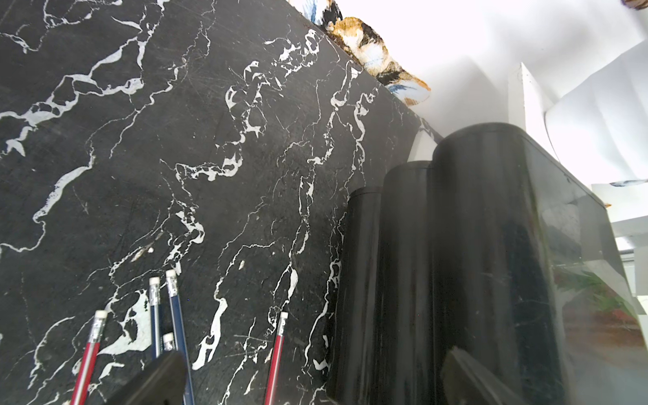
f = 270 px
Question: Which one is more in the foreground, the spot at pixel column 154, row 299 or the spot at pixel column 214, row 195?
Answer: The spot at pixel column 154, row 299

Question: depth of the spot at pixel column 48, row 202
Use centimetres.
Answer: ~18.8 cm

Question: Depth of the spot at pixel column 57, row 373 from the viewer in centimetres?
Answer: ~16.5 cm

